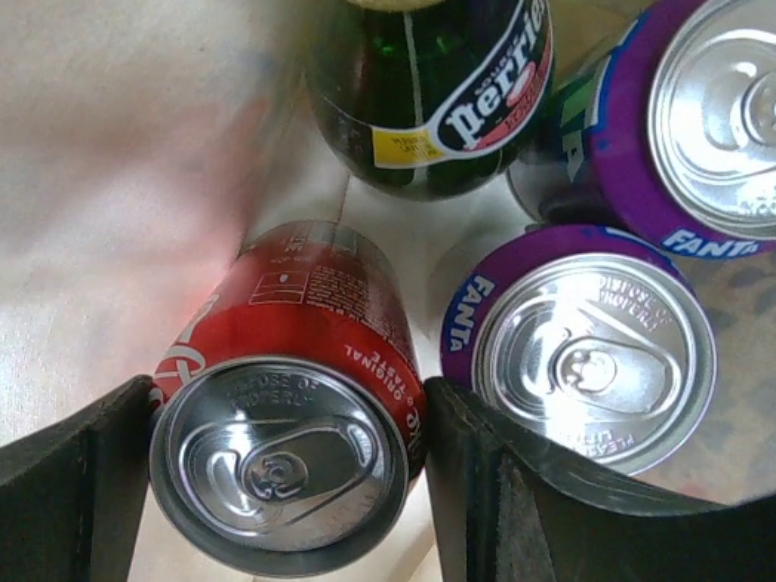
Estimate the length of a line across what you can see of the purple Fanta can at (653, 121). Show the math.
Physical size ≈ 5.3 cm
Edge pixels: (653, 5), (653, 243)
Apparent size = 243 - 5 = 238 px
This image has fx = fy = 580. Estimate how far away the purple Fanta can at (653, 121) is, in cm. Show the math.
Distance = focal length * physical size / apparent size = 580 * 5.3 / 238 = 12.9 cm
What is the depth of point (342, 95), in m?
0.121
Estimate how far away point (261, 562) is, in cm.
12.5
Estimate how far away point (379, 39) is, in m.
0.103
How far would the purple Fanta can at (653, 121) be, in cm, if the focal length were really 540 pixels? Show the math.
Distance = focal length * physical size / apparent size = 540 * 5.3 / 238 = 12.0 cm
